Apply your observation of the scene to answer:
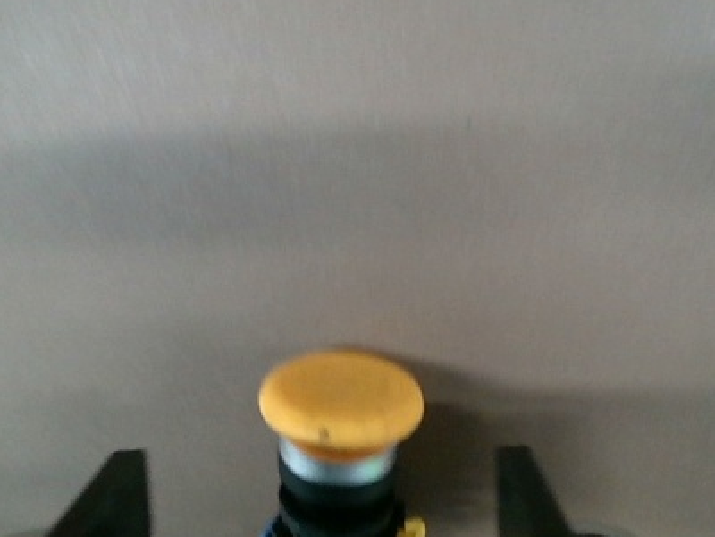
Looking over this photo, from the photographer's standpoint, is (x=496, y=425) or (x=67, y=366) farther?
(x=67, y=366)

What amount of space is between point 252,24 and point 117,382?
10.0 cm

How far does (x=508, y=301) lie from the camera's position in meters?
0.160

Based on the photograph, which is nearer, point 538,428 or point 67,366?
point 538,428

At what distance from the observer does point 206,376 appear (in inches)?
7.14

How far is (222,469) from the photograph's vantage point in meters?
0.187

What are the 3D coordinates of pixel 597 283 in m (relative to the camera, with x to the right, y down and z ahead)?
(0.054, 0.003, 0.154)

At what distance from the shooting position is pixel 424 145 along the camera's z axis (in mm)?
154

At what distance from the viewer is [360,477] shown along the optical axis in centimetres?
15.4

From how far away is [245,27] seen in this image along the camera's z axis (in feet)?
0.512

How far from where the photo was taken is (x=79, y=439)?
19.5 cm

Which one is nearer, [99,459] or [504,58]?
[504,58]

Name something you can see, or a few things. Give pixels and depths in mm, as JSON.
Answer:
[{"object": "button", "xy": [338, 475], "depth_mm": 153}]

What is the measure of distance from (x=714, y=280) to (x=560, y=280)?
0.032 meters

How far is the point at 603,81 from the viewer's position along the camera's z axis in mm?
142

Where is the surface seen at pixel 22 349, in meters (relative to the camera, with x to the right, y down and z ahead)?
(-0.091, 0.022, 0.191)

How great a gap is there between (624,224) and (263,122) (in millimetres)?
85
